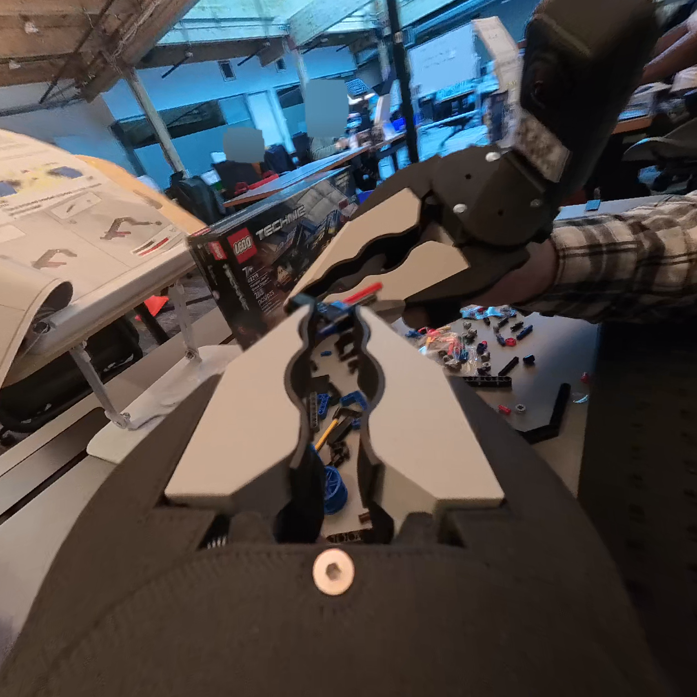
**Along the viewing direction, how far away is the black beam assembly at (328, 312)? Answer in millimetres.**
150 mm.

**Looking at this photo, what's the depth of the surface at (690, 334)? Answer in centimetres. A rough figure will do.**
28 cm.

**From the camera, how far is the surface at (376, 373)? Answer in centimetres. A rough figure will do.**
10 cm.

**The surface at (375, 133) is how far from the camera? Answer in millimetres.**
3063 mm.

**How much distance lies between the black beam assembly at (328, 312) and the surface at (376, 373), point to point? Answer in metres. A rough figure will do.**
0.06 m.

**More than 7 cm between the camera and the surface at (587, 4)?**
Yes.

